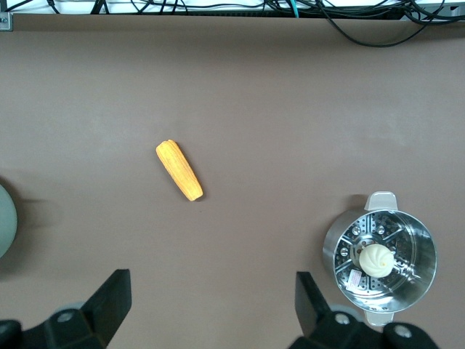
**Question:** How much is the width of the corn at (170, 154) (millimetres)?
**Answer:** 47

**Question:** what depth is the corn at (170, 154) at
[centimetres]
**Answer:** 65.0

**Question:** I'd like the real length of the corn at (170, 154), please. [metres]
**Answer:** 0.153

